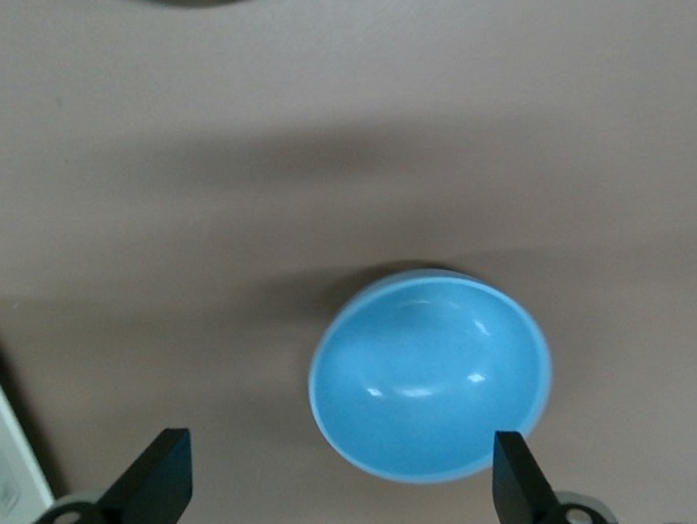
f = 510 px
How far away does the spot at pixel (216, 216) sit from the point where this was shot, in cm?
It's about 29.6 cm away.
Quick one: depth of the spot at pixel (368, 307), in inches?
12.0 in or so.
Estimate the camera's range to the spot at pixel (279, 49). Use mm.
The depth is 261 mm.
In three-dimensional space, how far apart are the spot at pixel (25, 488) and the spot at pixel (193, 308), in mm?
Estimated: 162 mm.
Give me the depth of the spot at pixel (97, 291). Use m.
Maybe 0.315 m.
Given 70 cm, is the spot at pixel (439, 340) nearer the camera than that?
Yes.
